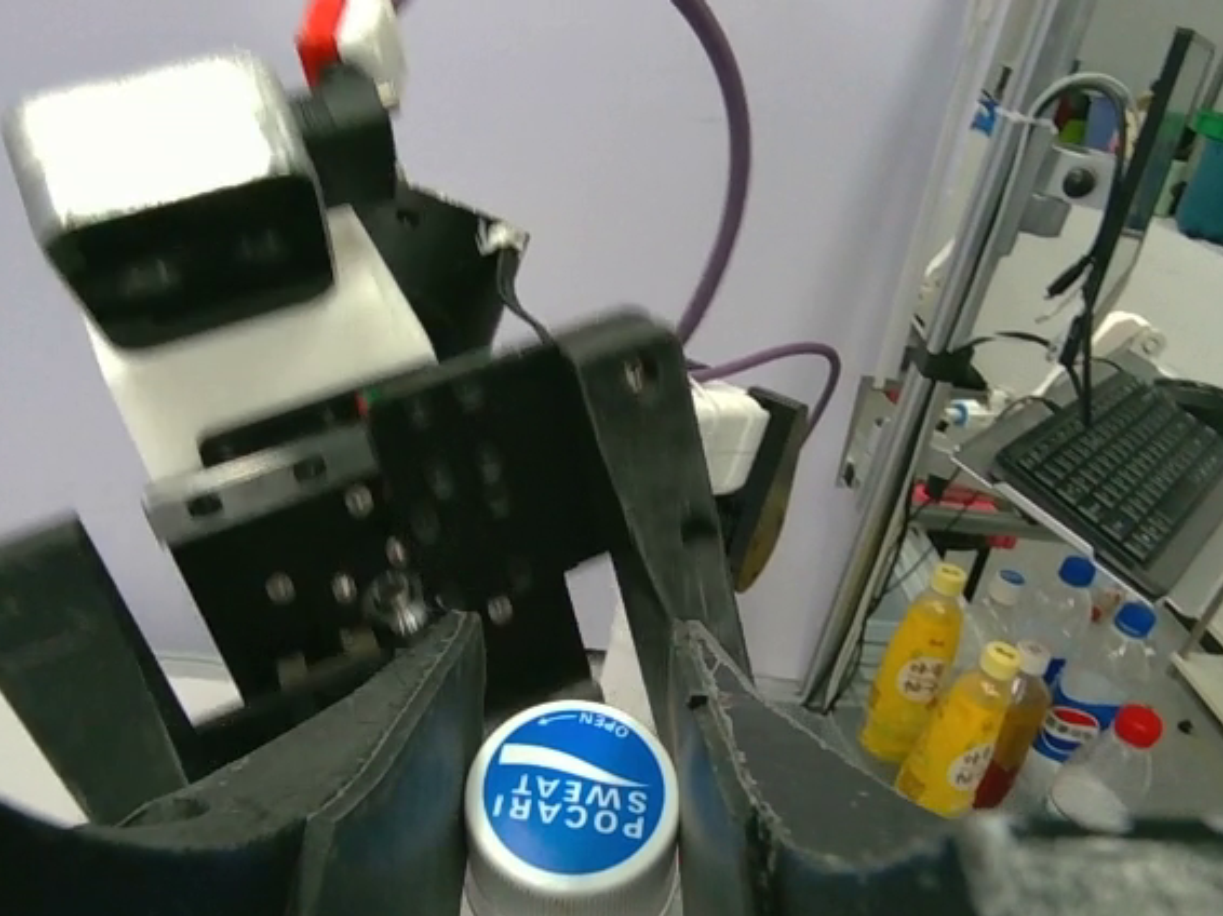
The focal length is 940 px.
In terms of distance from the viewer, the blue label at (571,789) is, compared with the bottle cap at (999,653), closer.
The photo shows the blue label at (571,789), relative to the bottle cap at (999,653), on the left.
